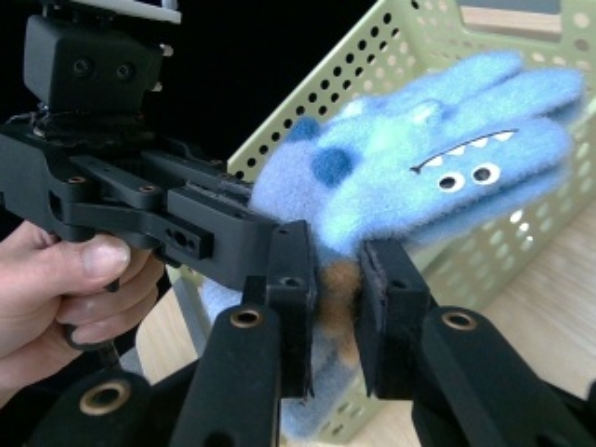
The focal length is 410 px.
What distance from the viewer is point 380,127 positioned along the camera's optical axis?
5.04 inches

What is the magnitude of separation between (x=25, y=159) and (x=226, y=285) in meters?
0.09

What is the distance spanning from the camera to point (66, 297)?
0.19 m

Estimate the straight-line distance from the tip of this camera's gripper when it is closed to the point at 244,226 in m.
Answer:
0.02

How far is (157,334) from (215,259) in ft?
1.10

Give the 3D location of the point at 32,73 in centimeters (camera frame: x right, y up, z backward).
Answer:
(-11.1, 6.3, -16.5)

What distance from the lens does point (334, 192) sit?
110 mm

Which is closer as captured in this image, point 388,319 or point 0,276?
point 388,319

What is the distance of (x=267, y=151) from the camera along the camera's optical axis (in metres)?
0.34

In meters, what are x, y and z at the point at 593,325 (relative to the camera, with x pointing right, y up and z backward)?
(0.151, -0.052, -0.209)

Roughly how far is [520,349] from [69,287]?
22.6cm

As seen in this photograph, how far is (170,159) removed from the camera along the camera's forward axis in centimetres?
17.9

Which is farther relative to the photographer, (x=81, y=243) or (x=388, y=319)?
(x=81, y=243)

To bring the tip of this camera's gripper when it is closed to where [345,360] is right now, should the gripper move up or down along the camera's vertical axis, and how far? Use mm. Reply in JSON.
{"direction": "down", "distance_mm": 28}

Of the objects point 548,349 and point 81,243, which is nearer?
point 81,243

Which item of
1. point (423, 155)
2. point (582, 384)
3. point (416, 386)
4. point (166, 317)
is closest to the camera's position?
point (416, 386)

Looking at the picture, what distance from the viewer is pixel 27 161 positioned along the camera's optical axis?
14.7cm

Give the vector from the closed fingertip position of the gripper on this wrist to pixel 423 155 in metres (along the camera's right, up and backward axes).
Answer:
(0.031, 0.028, -0.006)

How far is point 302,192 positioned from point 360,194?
25 millimetres

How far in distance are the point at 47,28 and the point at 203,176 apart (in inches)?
3.23

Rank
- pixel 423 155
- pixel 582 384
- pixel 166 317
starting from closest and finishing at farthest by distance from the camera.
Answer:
pixel 423 155
pixel 582 384
pixel 166 317

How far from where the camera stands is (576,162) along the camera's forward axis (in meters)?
0.20

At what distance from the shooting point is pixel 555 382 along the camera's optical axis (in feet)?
0.68

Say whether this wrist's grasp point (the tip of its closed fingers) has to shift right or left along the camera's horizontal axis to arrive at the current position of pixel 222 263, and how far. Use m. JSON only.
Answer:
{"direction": "left", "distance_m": 0.030}

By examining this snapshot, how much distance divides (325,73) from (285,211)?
0.25 meters

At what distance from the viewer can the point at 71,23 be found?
0.17 metres

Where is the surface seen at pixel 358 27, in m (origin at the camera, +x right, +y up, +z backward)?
(0.049, 0.160, -0.330)
